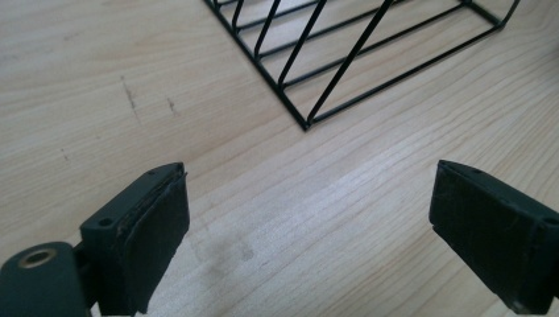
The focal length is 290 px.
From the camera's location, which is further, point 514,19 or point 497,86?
point 514,19

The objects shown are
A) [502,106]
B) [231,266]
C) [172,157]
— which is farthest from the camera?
[502,106]

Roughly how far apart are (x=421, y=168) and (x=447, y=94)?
0.210ft

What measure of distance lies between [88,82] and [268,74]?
0.382 feet

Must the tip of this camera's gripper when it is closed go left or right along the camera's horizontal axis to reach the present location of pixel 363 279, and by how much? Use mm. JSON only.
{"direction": "right", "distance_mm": 30}

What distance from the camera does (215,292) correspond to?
131 millimetres

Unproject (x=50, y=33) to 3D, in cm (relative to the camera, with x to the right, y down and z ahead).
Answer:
(-16.4, -8.9, 20.3)

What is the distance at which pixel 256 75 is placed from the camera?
193mm

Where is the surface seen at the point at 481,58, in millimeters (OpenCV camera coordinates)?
(149, -74, 209)

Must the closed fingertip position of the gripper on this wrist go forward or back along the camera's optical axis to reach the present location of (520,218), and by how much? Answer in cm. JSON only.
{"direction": "back", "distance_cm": 5.1}

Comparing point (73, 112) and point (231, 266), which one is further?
point (73, 112)

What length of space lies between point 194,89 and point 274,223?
102mm

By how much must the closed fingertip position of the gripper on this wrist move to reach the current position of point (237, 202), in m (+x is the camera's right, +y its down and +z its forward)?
(-0.032, 0.016, 0.038)

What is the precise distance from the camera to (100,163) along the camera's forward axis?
0.159 meters

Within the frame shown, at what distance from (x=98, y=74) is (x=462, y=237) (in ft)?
0.711

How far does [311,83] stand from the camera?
191mm

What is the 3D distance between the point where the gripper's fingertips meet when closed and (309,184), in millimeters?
45

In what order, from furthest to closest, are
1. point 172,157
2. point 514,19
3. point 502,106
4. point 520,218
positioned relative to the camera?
1. point 514,19
2. point 502,106
3. point 172,157
4. point 520,218

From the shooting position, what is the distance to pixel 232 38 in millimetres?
208

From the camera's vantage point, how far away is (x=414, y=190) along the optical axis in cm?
15.8

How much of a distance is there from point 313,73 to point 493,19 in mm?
162

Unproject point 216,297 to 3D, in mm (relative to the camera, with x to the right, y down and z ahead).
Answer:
(-29, 64, 130)

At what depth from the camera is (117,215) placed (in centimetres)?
6.4

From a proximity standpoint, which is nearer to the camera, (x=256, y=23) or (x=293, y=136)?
(x=293, y=136)

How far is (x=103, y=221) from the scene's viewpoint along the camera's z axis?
63mm

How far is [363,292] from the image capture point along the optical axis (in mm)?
133

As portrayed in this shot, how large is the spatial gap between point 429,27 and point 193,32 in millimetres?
182
